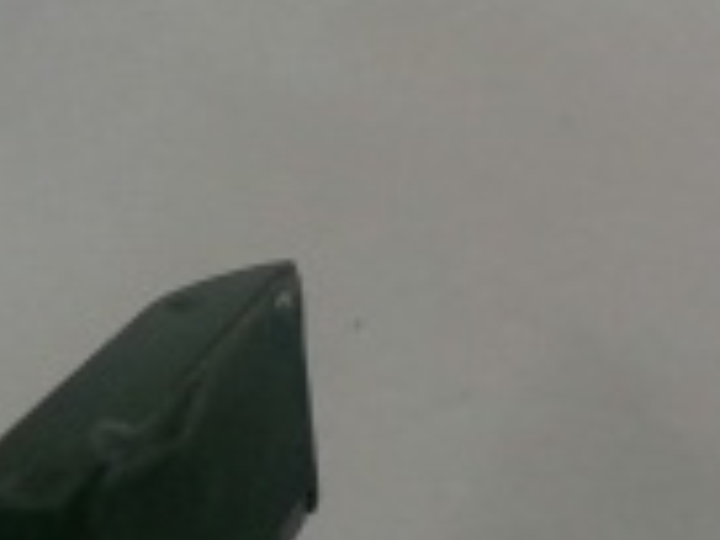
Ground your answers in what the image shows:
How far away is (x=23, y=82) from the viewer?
0.17m

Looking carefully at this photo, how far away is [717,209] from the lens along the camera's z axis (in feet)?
0.48

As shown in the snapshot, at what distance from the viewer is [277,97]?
0.541 ft

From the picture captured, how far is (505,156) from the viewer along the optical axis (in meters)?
0.15

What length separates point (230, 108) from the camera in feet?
0.54

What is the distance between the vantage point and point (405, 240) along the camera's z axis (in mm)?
151

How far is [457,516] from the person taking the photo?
13.2 cm

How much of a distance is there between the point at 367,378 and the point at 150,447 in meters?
0.07

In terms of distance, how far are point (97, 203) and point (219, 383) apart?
0.08 m

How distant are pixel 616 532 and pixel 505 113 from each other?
0.199ft

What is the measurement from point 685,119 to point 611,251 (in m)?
0.02

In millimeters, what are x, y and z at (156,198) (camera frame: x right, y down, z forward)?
(-25, -9, 159)

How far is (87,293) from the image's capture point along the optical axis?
15.3 cm

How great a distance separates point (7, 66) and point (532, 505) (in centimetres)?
9.5

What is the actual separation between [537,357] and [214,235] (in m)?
0.04

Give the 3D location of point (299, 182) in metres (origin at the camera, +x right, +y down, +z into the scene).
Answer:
(-0.007, -0.011, 0.158)

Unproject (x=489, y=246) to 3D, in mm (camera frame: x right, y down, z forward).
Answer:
(17, -3, 149)

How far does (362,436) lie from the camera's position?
139 mm
